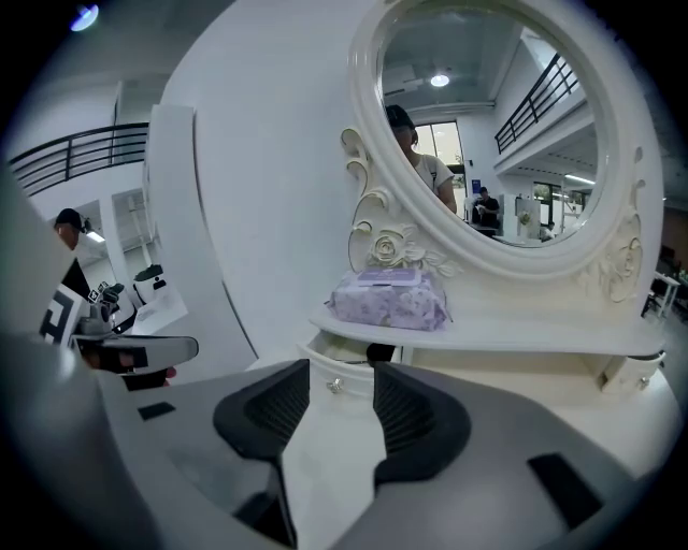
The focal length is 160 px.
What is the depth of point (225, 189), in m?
0.515
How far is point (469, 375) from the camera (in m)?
0.203
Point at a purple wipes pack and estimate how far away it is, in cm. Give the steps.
Position in the image: (388, 299)
Opposite edges: (334, 290), (444, 302)
Size in pixels = √((444 - 334)² + (302 - 290)²) = 111 px
Physical size ≈ 15.0 cm
Depth = focal length · physical size / size in pixels = 160 · 15.0 / 111 = 21.6 cm
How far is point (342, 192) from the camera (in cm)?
32.5
